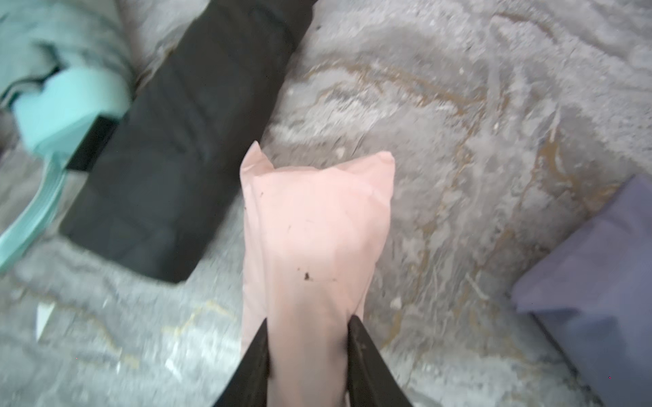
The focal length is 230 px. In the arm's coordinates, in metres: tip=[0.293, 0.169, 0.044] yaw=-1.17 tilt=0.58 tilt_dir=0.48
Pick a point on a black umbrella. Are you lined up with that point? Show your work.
Black umbrella: pixel (183, 140)
Where the gripper would land: (315, 330)
Gap right in the picture ~ -0.061 m
Gap up in the picture ~ 0.076 m
Picture right, in the arm's axes = (cos(yaw), sin(yaw)) = (cos(-1.17), sin(-1.17)) = (0.390, -0.921)
Picture up, in the arm's axes = (-sin(yaw), cos(yaw)) = (0.921, 0.390)
Move = gap right * picture right + gap up * picture up = -0.061 * (0.390, -0.921) + 0.076 * (0.921, 0.390) = (0.046, 0.086) m
Goal = tip + move = (0.293, 0.169) + (0.046, 0.086) = (0.339, 0.255) m
Length of the move = sqrt(0.046**2 + 0.086**2) = 0.098 m
Lined up (within 0.02 m)? 0.098 >= 0.02, so no
